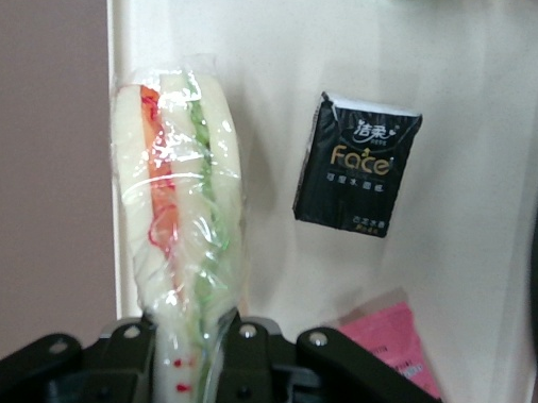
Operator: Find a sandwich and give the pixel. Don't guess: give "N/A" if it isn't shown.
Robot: [180, 220]
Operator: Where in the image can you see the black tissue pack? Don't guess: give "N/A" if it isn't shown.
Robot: [355, 179]
